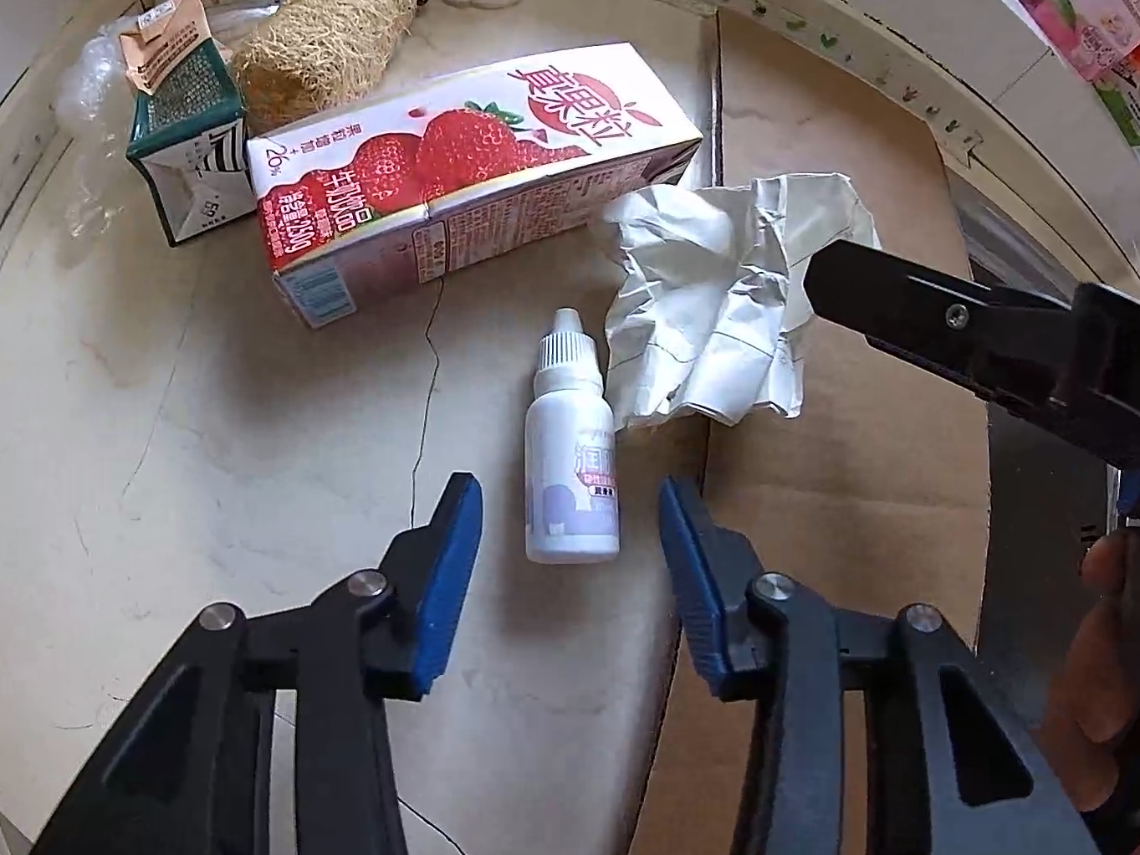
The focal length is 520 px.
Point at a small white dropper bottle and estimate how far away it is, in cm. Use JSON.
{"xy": [570, 462], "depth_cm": 11.9}
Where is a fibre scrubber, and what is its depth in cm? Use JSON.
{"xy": [324, 34], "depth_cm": 12.7}
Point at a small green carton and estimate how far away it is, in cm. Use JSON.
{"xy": [186, 143], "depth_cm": 10.5}
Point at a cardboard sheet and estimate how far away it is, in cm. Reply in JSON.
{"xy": [842, 462], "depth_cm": 15.7}
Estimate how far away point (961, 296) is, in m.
0.073
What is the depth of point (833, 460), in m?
0.156
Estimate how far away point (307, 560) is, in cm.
12.5
